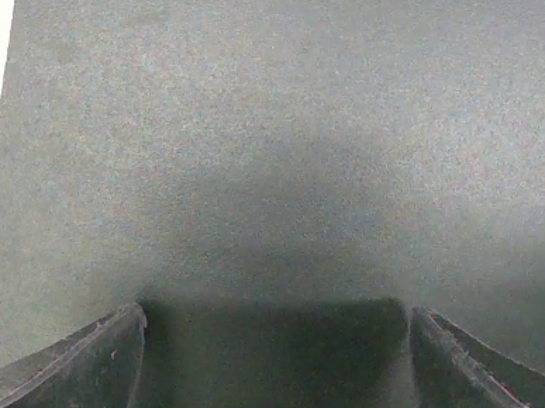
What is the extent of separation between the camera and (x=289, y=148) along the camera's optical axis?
14.2 centimetres

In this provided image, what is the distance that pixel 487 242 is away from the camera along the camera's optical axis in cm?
14.5

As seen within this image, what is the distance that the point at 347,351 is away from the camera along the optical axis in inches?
5.80

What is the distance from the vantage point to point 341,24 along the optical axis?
139 mm

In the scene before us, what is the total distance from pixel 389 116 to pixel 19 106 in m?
0.092

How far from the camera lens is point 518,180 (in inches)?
5.63

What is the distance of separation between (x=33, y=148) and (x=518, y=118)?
0.124m

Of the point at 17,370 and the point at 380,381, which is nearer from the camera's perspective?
the point at 17,370

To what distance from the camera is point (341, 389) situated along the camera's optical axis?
148mm

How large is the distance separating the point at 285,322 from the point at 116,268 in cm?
4.7

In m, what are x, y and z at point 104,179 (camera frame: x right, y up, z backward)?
(-0.042, 0.006, -0.142)

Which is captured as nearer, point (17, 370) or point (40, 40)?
point (17, 370)

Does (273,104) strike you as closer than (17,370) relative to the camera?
No

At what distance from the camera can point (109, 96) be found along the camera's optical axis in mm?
141

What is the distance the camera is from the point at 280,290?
14.6cm

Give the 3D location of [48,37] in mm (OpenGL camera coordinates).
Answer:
(-54, 40, -139)

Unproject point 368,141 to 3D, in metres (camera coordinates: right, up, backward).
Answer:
(0.025, 0.016, -0.142)

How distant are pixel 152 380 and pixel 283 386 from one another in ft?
0.117

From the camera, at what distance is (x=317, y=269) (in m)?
0.145

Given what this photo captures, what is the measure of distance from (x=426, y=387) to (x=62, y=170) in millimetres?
104

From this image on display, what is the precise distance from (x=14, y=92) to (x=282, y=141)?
0.067 metres
